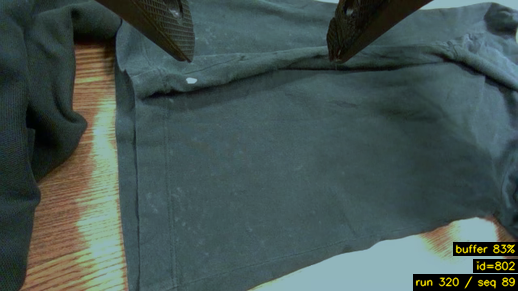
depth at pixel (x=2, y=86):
14 centimeters
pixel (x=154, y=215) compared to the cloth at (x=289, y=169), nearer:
Pixel (x=154, y=215)
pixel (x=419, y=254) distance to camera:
25 centimeters
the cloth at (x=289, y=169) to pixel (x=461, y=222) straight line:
20 centimeters
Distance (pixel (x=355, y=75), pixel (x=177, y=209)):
23 centimeters
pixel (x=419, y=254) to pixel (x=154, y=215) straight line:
24 centimeters
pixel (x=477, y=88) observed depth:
35 centimeters
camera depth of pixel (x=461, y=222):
28 centimeters
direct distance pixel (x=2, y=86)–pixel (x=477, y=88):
48 centimeters
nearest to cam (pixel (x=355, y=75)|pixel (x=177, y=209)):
Pixel (x=177, y=209)
